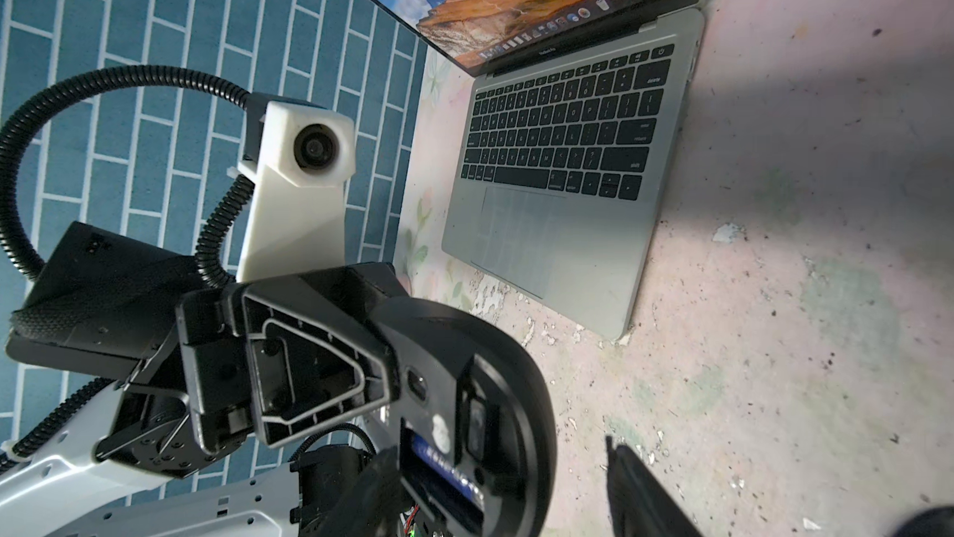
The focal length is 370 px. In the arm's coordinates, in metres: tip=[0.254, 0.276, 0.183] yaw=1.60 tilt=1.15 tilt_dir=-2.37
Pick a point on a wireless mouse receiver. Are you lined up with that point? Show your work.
Wireless mouse receiver: pixel (477, 423)
Spot straight below the gripper: (497, 461)
Error right in the image ≈ -0.003 m
Error up in the image ≈ 0.008 m
Image right, in the arm's axes = (cos(yaw), sin(yaw)) = (cos(1.60), sin(1.60)) = (-0.029, 1.000)
Image up, in the arm's axes = (-sin(yaw), cos(yaw)) = (-1.000, -0.029)
Move = error right * image right + error up * image up = -0.003 * (-0.029, 1.000) + 0.008 * (-1.000, -0.029) = (-0.008, -0.003) m
New position = tip + move = (0.254, 0.276) + (-0.008, -0.003) = (0.246, 0.273) m
Length of the move = sqrt((-0.008)^2 + (-0.003)^2) = 0.009 m
Lined up (within 0.02 m)? 0.009 < 0.02, so yes
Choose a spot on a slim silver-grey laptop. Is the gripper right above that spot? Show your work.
Slim silver-grey laptop: pixel (561, 249)
Spot straight below the gripper: (497, 461)
Error right in the image ≈ -0.136 m (measured parallel to the ground, though from here the point appears right of the landing spot)
Error up in the image ≈ 0.107 m
Image right, in the arm's axes = (cos(yaw), sin(yaw)) = (cos(1.60), sin(1.60)) = (-0.029, 1.000)
Image up, in the arm's axes = (-sin(yaw), cos(yaw)) = (-1.000, -0.029)
Move = error right * image right + error up * image up = -0.136 * (-0.029, 1.000) + 0.107 * (-1.000, -0.029) = (-0.103, -0.139) m
New position = tip + move = (0.254, 0.276) + (-0.103, -0.139) = (0.151, 0.137) m
Length of the move = sqrt((-0.103)^2 + (-0.139)^2) = 0.173 m
Lined up (within 0.02 m)? 0.173 >= 0.02, so no
